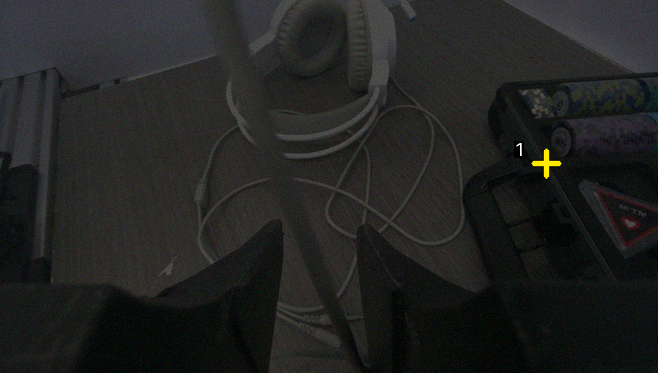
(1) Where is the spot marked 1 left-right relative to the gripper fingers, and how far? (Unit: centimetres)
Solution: Roughly 19.4 cm right.
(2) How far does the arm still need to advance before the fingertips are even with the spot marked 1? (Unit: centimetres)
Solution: 11.9 cm.
